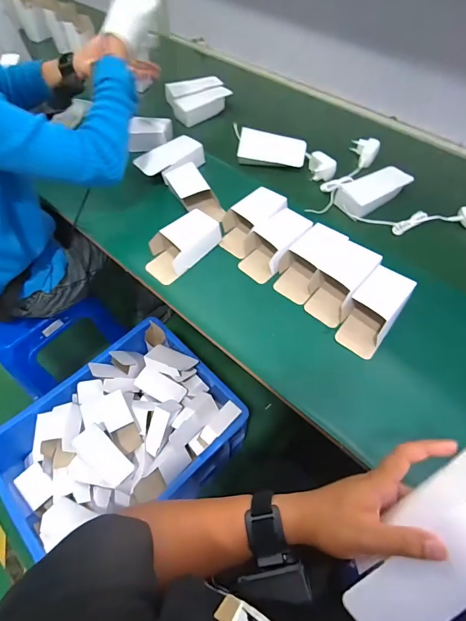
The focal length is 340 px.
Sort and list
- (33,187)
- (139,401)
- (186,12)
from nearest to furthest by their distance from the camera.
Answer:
(33,187), (139,401), (186,12)

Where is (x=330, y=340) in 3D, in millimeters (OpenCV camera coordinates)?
(157, 48, 541)

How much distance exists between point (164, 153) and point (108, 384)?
60.7 centimetres

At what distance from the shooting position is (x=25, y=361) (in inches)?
36.06

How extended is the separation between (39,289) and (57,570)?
664mm

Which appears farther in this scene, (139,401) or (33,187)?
(139,401)

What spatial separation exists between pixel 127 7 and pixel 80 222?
0.40 metres

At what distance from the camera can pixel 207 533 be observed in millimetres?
328

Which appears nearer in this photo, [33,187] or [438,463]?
[438,463]

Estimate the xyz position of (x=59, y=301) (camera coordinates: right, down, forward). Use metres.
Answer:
(-0.432, -0.022, 0.839)

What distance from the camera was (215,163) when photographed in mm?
788

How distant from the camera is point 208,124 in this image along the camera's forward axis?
0.91m

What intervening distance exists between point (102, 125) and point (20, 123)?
0.397 feet

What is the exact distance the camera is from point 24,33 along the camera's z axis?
1193 mm

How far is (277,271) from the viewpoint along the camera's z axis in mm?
594

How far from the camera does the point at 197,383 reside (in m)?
0.95

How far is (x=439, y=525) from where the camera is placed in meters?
0.29

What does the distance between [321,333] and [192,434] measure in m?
0.47

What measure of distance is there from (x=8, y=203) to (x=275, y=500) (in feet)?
2.19

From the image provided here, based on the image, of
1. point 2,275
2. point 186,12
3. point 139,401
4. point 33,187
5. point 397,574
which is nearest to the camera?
point 397,574

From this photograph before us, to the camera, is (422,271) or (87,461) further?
(87,461)

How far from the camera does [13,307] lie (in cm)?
78.1

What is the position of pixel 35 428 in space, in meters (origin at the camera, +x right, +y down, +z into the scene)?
(-0.512, 0.306, 0.874)
